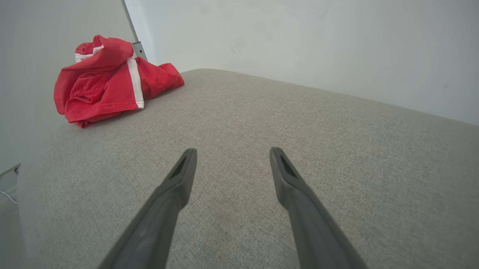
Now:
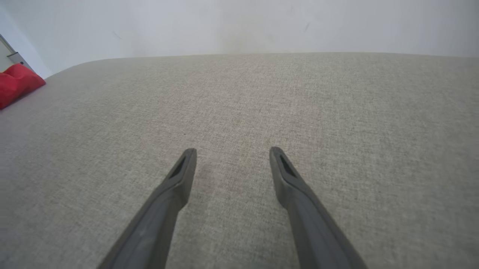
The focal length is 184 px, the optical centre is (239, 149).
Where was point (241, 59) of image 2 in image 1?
[398, 117]
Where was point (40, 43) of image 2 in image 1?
[161, 39]
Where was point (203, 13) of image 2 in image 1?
[333, 48]
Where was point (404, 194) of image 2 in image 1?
out of view
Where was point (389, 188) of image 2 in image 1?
out of view
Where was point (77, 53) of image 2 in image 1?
[191, 55]
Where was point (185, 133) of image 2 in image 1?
[383, 200]
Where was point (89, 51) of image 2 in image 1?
[203, 56]
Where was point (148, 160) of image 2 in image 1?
[354, 220]
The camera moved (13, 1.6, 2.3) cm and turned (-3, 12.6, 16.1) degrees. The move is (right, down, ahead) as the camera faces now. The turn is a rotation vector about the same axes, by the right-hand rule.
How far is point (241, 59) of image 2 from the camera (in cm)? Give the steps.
Match in image 1: (398, 117)
Lens distortion: small
Without the rotation = (398, 117) rotated by (3, -12.6, -16.1) degrees = (326, 80)
Disparity in x = 326 − 241 = 85 px
Pixels from centre = 326 − 239 = 87 px
Depth = (focal length × move right − pixels from centre × move ahead) / disparity = (184 × 13 − 87 × 2.3) / 85 = (2392 − 200.1) / 85 = 2191.9 / 85 = 25.8 cm
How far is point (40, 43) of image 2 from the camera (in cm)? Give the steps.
Match in image 1: (161, 39)
Lens distortion: too large to triangulate
Depth by eye ≈ 69.4 cm
